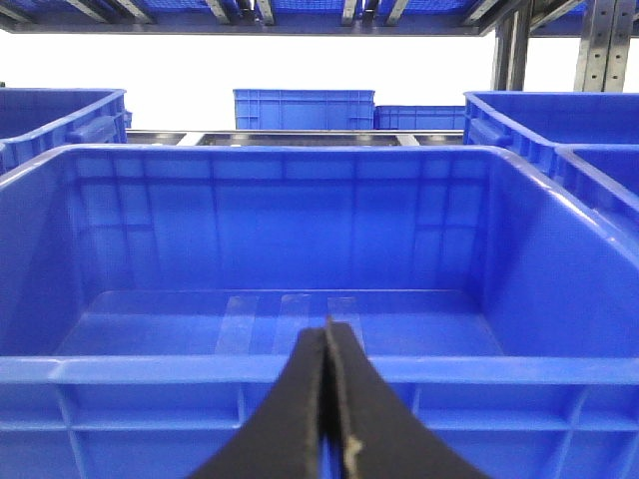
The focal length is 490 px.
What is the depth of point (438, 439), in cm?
7.0
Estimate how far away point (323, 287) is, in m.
0.532
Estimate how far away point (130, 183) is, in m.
0.480
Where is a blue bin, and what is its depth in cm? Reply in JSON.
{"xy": [261, 109], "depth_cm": 151.5}
